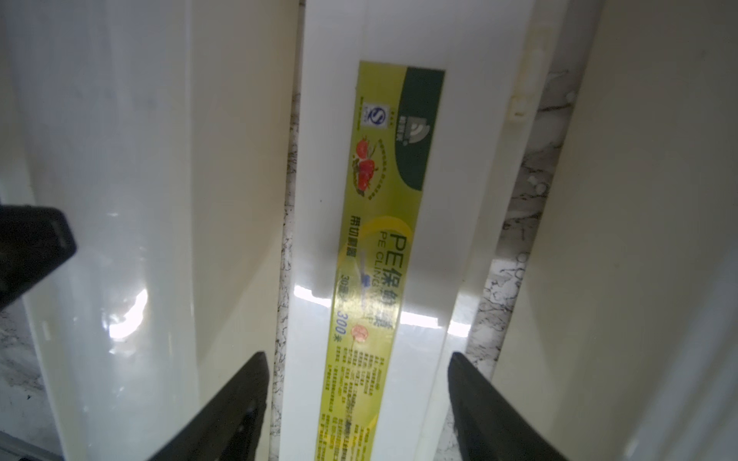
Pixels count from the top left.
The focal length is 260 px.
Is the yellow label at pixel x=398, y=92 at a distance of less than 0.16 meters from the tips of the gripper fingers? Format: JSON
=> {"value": true}
